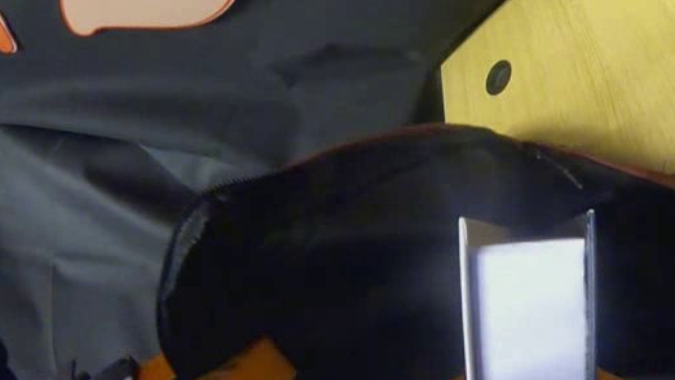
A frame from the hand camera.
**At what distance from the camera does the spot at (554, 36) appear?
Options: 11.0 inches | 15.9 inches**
15.9 inches

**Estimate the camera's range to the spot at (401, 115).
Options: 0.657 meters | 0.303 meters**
0.657 meters

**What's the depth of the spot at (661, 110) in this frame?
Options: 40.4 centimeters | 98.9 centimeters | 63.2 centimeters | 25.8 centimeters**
25.8 centimeters

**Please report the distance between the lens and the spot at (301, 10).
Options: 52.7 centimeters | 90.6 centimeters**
52.7 centimeters

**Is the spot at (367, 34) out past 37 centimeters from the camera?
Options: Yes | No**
Yes

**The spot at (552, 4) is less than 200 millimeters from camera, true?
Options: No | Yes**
No

